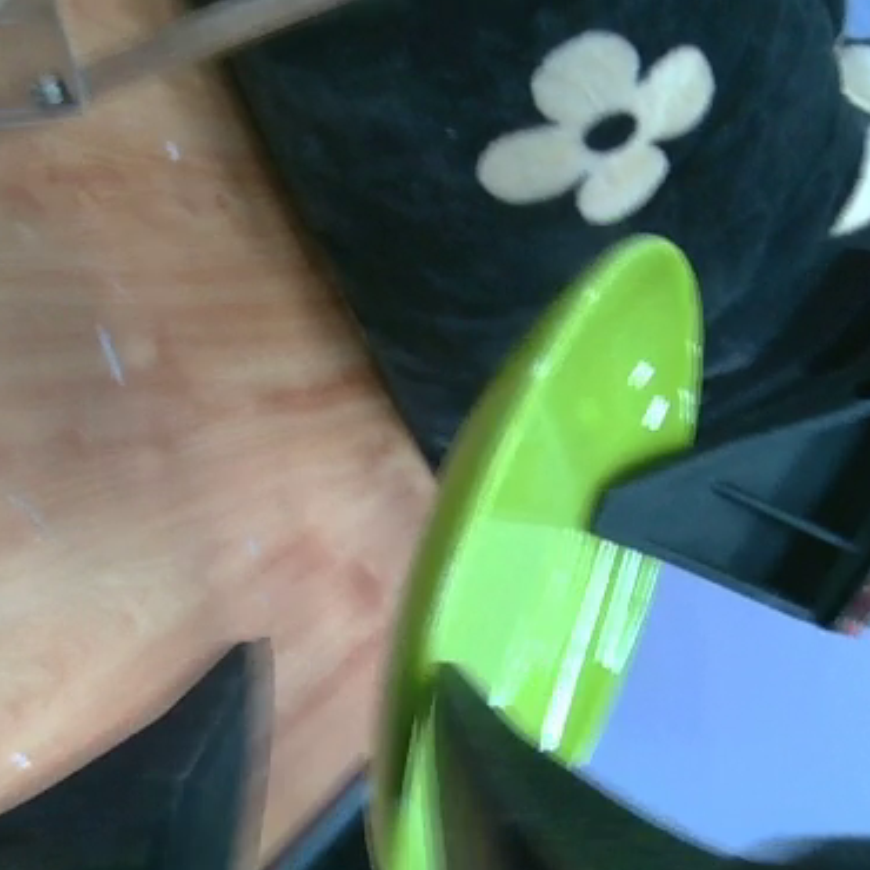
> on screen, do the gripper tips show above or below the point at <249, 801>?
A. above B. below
A
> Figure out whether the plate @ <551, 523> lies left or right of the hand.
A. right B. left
A
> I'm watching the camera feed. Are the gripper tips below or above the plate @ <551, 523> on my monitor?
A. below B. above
A
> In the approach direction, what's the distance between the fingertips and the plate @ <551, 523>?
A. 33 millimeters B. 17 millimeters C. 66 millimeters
C
